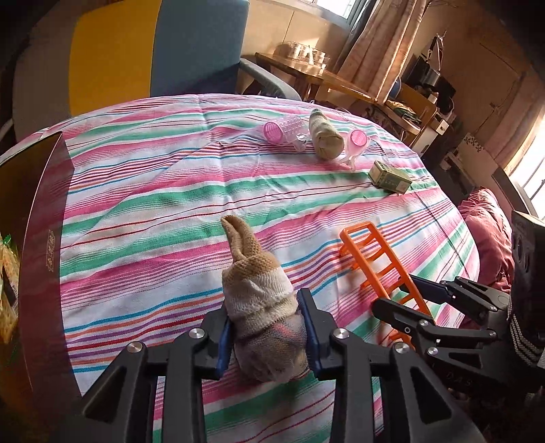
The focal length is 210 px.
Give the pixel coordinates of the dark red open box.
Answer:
(41, 239)

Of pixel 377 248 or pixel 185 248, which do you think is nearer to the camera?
pixel 185 248

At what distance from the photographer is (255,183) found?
0.705ft

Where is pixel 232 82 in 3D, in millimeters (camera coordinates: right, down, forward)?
(-155, -674, 712)

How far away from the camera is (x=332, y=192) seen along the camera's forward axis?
0.791 ft

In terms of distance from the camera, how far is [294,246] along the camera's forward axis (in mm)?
179

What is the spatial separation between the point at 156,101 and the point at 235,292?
1.221 feet

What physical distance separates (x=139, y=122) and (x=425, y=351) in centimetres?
38.7

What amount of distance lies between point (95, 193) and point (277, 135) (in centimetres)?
23.1

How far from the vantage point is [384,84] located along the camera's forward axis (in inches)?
38.54

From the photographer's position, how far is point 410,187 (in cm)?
33.6

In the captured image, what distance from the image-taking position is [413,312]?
115 millimetres

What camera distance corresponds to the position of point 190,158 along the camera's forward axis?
21.0cm

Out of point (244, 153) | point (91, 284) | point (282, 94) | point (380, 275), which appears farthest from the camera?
point (282, 94)

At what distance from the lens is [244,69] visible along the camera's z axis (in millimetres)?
638

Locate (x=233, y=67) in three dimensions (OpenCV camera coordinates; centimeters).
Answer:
(-14.4, -72.2, 65.8)

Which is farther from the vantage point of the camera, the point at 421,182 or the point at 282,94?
the point at 282,94

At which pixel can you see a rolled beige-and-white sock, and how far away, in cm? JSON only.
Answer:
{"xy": [259, 307], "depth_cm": 8.4}

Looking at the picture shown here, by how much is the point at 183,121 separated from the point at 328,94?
1474 mm
